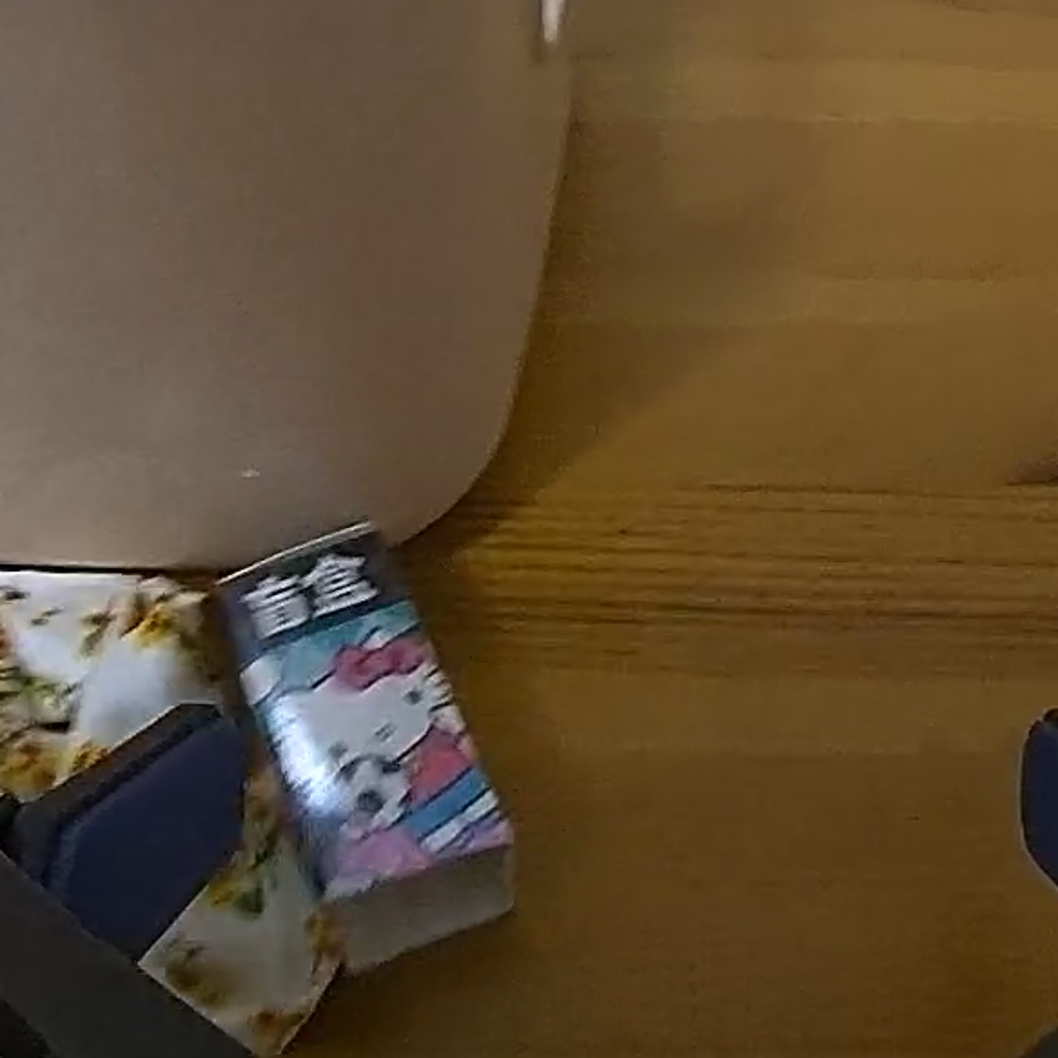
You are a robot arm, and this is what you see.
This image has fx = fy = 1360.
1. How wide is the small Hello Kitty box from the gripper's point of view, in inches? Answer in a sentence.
That'd be about 0.9 inches.
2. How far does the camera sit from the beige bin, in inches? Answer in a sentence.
I'd say 4.8 inches.
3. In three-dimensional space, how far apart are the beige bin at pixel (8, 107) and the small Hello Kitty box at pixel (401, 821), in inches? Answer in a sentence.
I'd say 3.6 inches.
